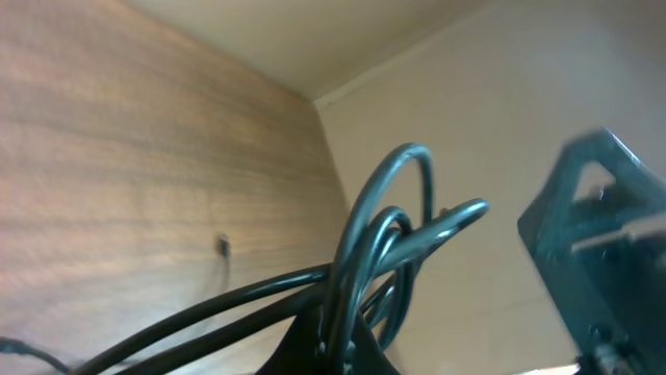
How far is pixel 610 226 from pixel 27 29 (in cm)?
54.1

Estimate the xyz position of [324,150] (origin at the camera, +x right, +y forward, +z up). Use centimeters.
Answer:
(-2.5, 91.6, 10.2)

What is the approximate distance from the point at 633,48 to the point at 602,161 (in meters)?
0.764

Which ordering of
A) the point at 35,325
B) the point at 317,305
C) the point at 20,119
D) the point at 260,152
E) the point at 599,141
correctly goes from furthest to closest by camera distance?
the point at 260,152
the point at 20,119
the point at 35,325
the point at 599,141
the point at 317,305

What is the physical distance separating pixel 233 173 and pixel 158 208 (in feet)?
0.534

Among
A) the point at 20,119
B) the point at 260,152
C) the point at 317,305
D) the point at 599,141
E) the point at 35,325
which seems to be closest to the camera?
the point at 317,305

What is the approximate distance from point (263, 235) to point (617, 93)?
0.747m

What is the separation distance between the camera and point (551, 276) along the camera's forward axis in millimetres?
174

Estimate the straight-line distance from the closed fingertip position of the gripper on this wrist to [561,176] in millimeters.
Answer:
117

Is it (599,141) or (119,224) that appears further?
(119,224)

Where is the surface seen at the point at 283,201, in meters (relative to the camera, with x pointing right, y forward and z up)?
(-0.097, 0.654, -0.025)

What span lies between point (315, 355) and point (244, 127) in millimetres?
614

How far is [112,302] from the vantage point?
12.99 inches

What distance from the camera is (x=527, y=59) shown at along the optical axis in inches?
29.47

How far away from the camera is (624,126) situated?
663 mm

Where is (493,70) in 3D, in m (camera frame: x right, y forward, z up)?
(0.372, 0.778, 0.274)

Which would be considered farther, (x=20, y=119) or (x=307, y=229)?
(x=307, y=229)

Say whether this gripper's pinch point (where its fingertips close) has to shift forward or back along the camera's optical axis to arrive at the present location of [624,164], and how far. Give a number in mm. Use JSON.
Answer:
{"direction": "forward", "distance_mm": 44}

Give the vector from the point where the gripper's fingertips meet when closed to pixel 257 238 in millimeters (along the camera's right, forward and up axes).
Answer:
(-122, 453, -47)

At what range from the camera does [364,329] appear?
7.0cm

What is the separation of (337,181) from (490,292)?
0.452m

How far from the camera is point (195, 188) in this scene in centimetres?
47.7

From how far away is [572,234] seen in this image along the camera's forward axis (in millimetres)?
174

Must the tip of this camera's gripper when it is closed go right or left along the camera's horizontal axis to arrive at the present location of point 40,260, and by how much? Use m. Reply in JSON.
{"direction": "left", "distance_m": 0.257}

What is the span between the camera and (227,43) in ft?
2.153

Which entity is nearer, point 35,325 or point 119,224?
point 35,325

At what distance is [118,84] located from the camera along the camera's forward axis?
432 millimetres
